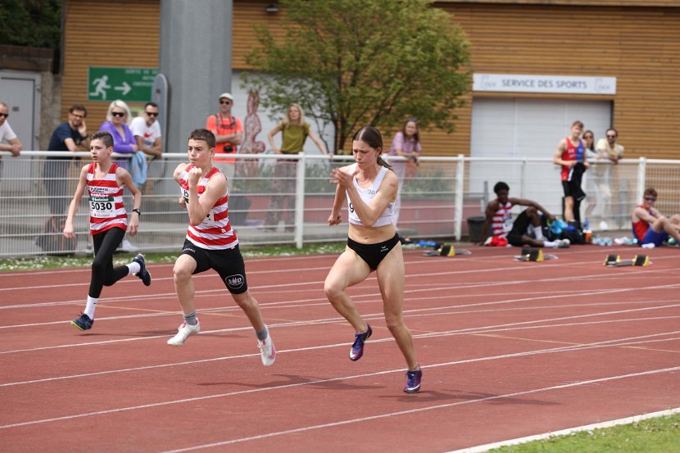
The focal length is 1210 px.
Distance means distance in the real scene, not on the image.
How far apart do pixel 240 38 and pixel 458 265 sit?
57.4 feet

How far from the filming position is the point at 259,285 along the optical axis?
51.1ft

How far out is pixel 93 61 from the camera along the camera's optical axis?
1346 inches

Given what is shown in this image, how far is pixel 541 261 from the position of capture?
64.1 feet

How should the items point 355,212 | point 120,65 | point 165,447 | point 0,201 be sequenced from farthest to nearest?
point 120,65 > point 0,201 > point 355,212 > point 165,447

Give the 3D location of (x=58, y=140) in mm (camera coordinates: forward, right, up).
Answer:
(17578, -4085, 1249)

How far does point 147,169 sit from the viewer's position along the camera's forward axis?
1800 centimetres

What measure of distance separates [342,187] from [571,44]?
27.5m

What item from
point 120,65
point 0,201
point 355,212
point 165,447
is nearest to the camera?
point 165,447

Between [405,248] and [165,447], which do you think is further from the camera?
[405,248]

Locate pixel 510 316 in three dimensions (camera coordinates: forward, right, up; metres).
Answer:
(13.11, 1.85, -0.98)

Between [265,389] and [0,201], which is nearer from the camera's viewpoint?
[265,389]

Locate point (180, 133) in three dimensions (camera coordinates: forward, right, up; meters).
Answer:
(21.72, -2.86, 1.68)

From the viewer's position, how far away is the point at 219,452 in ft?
22.0

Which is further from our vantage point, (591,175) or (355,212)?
(591,175)

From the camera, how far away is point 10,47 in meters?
29.5

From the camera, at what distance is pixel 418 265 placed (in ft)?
60.5

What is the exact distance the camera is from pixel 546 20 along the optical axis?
3488 cm

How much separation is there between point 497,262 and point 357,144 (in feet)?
36.3

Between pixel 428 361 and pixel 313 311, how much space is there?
11.1ft

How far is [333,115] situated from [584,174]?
5.68 m

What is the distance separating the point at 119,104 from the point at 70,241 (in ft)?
6.85

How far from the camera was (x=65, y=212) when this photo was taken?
56.1 feet
